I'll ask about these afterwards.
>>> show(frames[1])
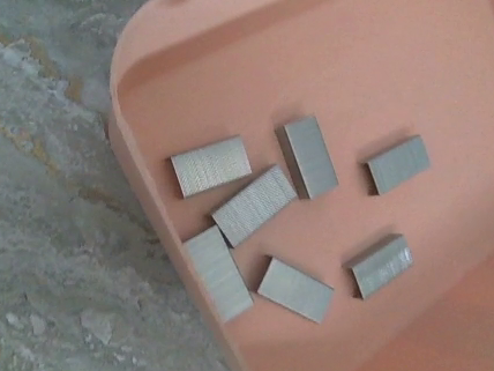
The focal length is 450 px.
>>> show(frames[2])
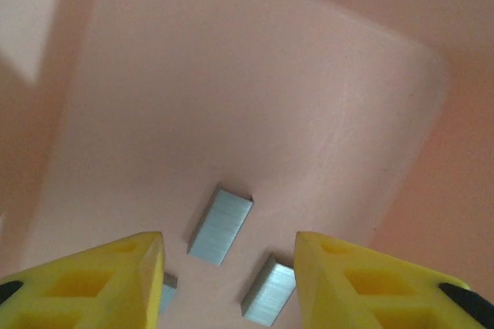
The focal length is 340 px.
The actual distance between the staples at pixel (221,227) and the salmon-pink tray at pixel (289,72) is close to 6 cm.
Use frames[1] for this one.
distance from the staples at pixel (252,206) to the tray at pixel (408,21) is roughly 10 cm
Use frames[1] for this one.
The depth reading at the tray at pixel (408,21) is 17 cm.
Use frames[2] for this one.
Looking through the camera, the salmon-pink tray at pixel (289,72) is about 11 cm away.
